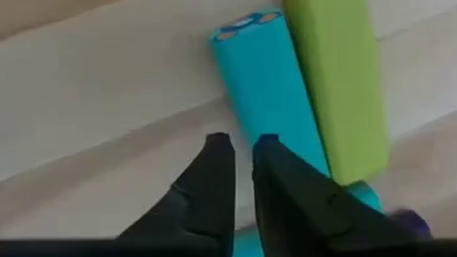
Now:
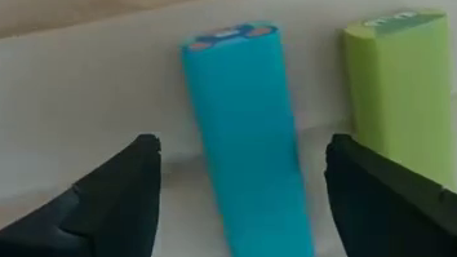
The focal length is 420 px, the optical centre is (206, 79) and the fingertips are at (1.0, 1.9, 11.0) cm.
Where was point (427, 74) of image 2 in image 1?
[353, 22]
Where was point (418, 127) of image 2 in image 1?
[351, 67]
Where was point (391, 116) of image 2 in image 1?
[329, 60]
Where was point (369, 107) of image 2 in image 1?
[311, 55]
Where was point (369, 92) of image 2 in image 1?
[310, 41]
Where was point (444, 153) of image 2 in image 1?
[373, 89]
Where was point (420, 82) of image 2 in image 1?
[348, 29]
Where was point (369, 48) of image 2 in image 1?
[306, 5]
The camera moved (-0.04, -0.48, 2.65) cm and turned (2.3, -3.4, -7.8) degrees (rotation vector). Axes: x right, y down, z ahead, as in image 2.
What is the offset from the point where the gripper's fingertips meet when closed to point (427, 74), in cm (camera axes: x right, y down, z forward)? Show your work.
Same point in image 1: (353, 22)
Lens distortion: small
Without the rotation = (353, 22) rotated by (-2.3, 3.4, 7.8) degrees = (386, 60)
Disparity in x = 386 - 427 = -41 px
Pixels from centre = 386 - 206 = 180 px
Depth = (focal length * move right - pixels from centre * move ahead) / disparity = (420 * (-0.04) - 180 * 2.65) / (-41) = (-16.8 - 477) / (-41) = -493.8 / (-41) = 12.0 cm
Right of the camera = (x - centre x) * depth / focal length = (427 - 206) * 12.0 / 420 = 6.3 cm
Down from the camera = (y - centre y) * depth / focal length = (74 - 79) * 12.0 / 420 = -0.1 cm
Offset = (right, down, depth) - fingertips = (6.3, -0.1, 12.0) - (1.0, 1.9, 11.0) = (5.3, -2.0, 1.0) cm
Is that point where the fingertips would close? no
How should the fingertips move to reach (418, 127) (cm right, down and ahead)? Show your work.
Same point in image 1: (351, 67)
Lens distortion: small
Without the rotation = (351, 67) rotated by (-2.3, 3.4, 7.8) degrees = (379, 106)
Disparity in x = 379 - 418 = -39 px
Pixels from centre = 379 - 206 = 173 px
Depth = (focal length * move right - pixels from centre * move ahead) / disparity = (420 * (-0.04) - 173 * 2.65) / (-39) = (-16.8 - 458.45) / (-39) = -475.25 / (-39) = 12.2 cm
Right of the camera = (x - centre x) * depth / focal length = (418 - 206) * 12.2 / 420 = 6.2 cm
Down from the camera = (y - centre y) * depth / focal length = (127 - 79) * 12.2 / 420 = 1.4 cm
Offset = (right, down, depth) - fingertips = (6.2, 1.4, 12.2) - (1.0, 1.9, 11.0) = (5.2, -0.5, 1.2) cm
Is that point where the fingertips would close? no
